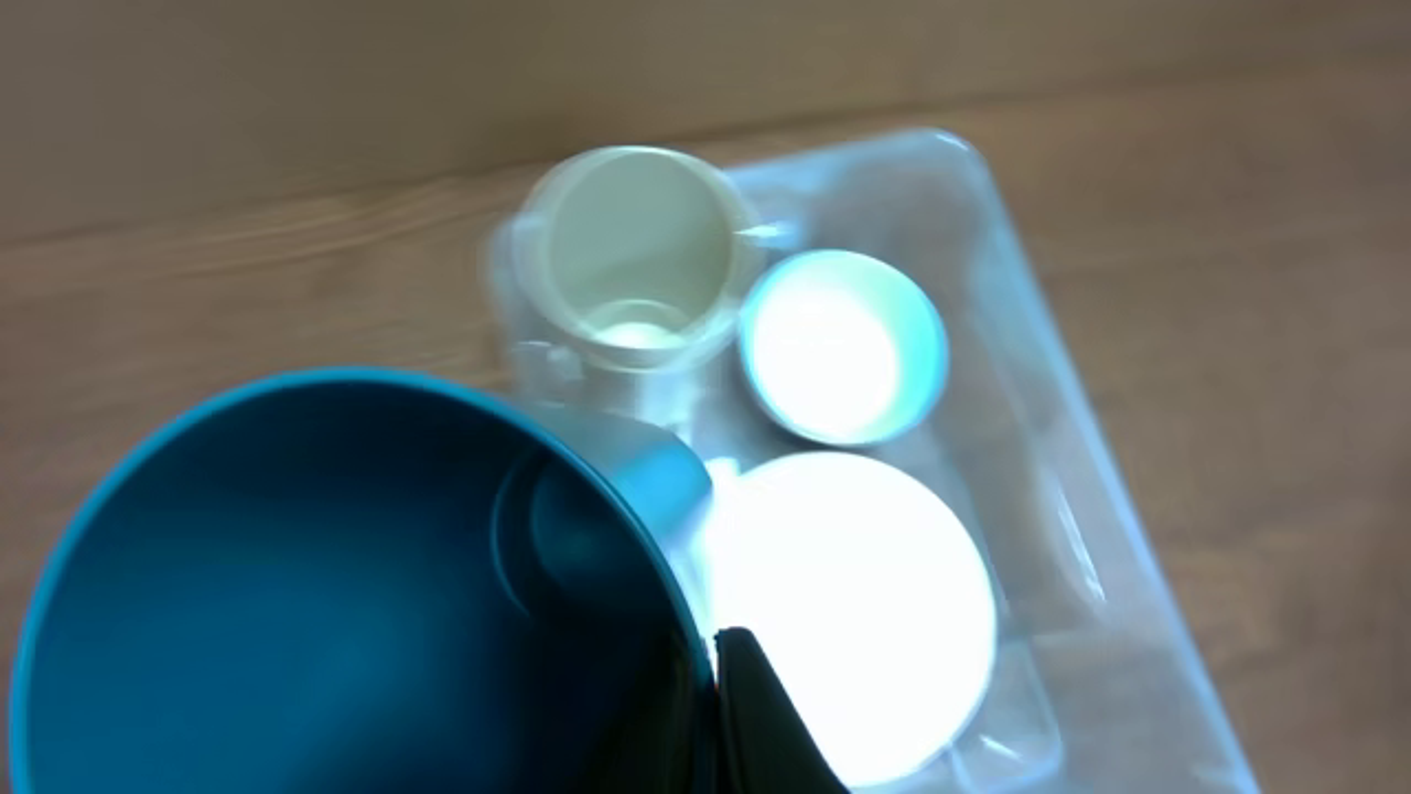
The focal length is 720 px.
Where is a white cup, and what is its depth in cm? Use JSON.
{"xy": [640, 256], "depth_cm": 40.0}
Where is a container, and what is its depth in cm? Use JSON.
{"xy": [1099, 720], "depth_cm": 41.8}
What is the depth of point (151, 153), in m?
0.432
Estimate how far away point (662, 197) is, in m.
0.333
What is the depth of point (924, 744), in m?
0.412
